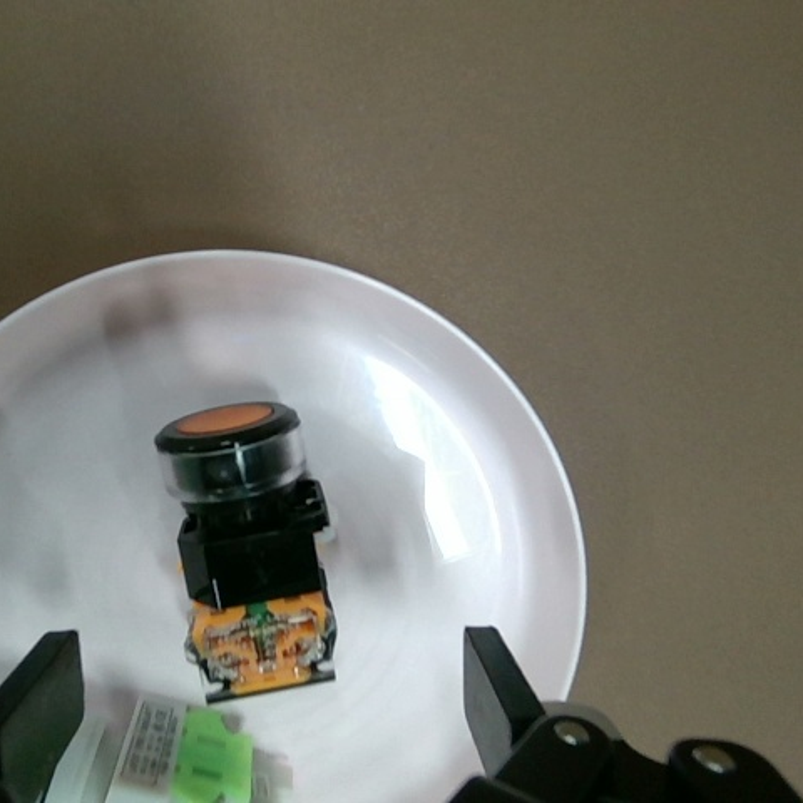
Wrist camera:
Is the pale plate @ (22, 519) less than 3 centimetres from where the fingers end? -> Nope
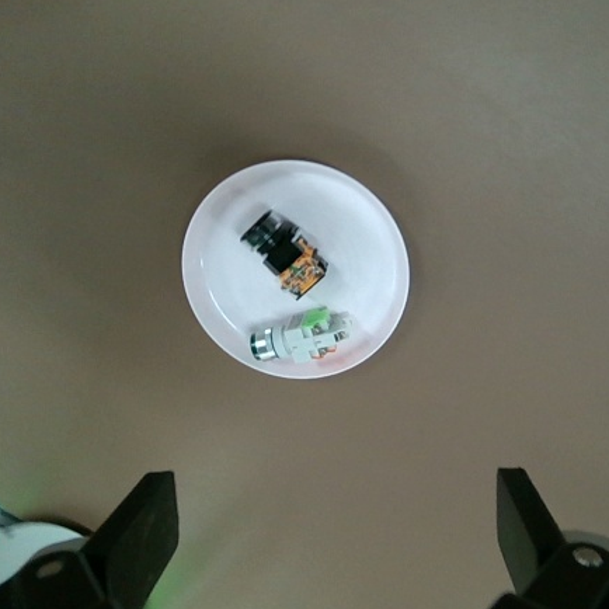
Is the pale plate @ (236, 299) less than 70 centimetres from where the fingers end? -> Yep
